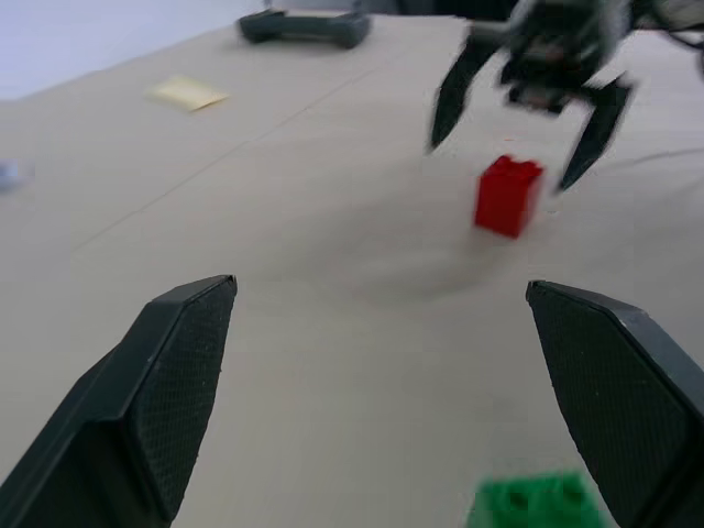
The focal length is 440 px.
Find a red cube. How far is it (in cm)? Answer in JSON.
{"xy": [509, 186], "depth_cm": 27.3}
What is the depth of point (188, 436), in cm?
7.1
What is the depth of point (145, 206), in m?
0.37
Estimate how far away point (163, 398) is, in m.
0.06
